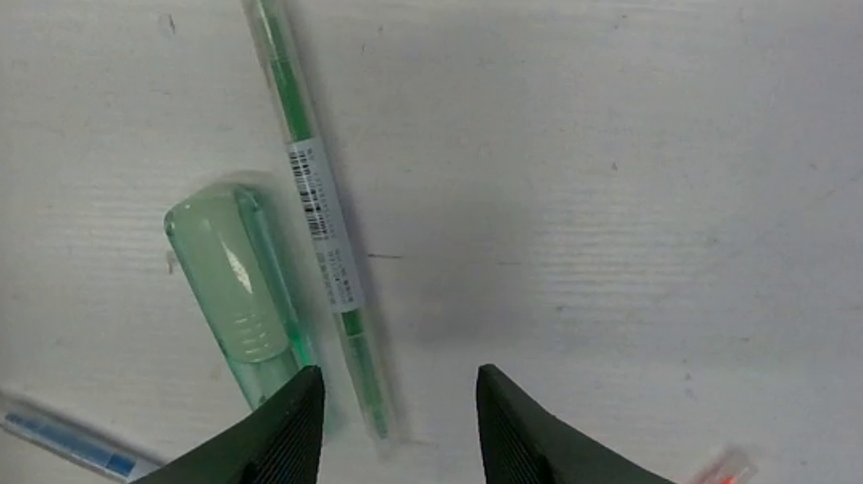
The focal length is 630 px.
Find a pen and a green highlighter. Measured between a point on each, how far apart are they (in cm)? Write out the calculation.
Pen: pixel (262, 7), depth ≈ 15.6 cm
Green highlighter: pixel (223, 239), depth ≈ 17.2 cm
Difference across the image ≈ 5.8 cm
Depth difference = 17.2 - 15.6 = 1.6 cm
Distance = sqrt(difference across the image^2 + depth difference^2) = sqrt(5.8^2 + 1.6^2) = 6.0 cm
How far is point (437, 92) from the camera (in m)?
0.162
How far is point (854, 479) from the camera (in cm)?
19.4
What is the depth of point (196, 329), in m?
0.193
